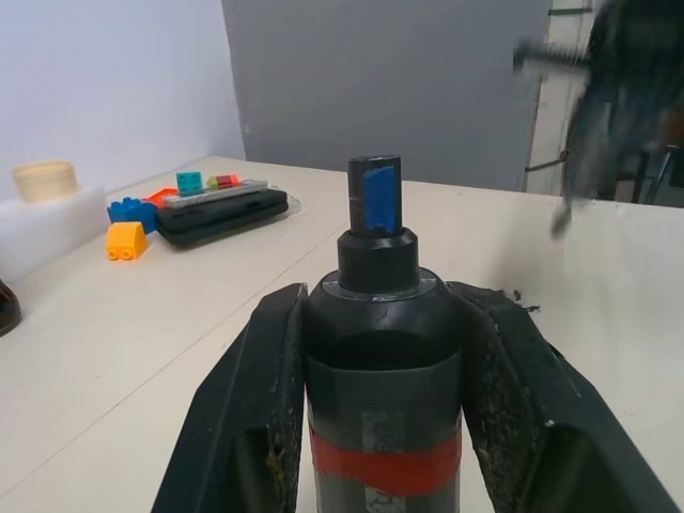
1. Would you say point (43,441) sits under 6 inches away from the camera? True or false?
false
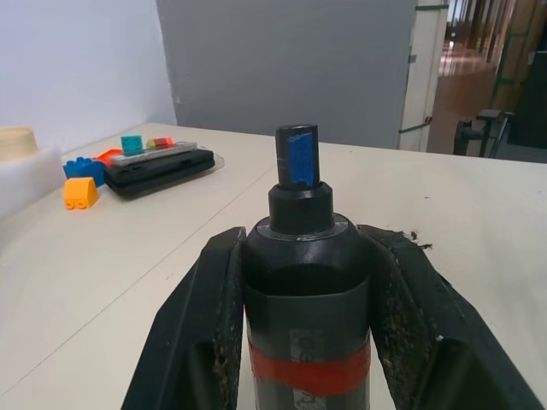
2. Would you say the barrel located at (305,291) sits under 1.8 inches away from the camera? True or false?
false
